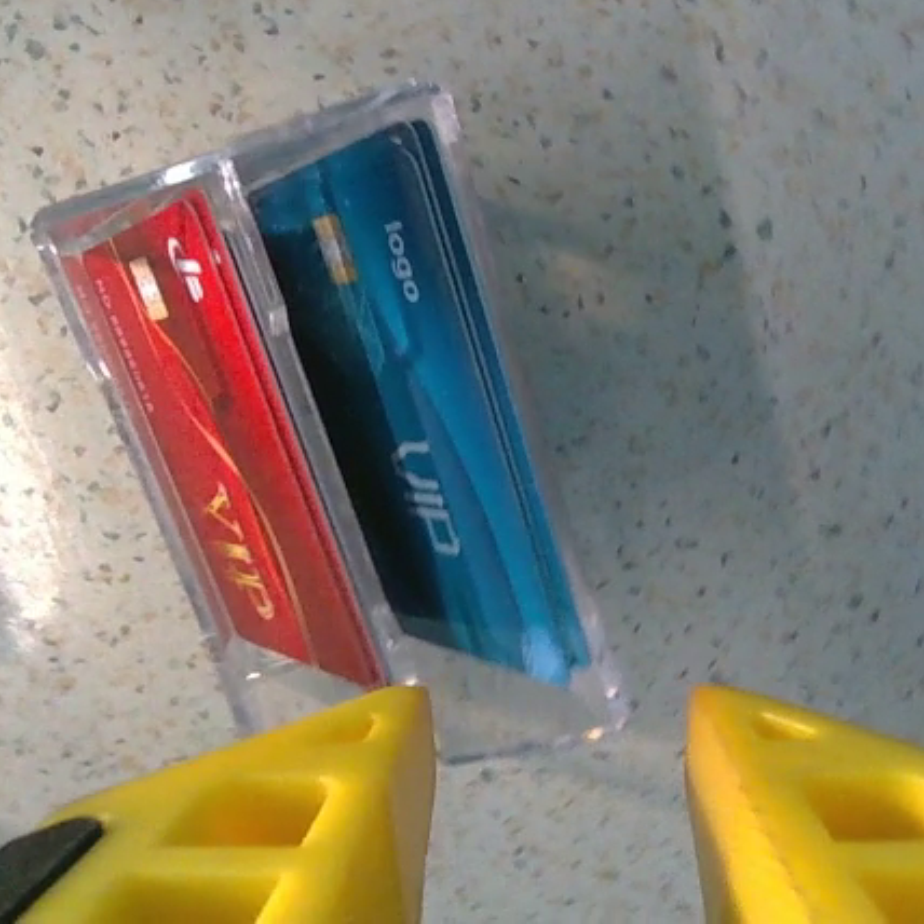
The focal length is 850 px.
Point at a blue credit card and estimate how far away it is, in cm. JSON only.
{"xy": [359, 227], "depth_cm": 12.5}
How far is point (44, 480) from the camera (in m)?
0.18
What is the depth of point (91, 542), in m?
0.18
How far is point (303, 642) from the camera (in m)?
0.16
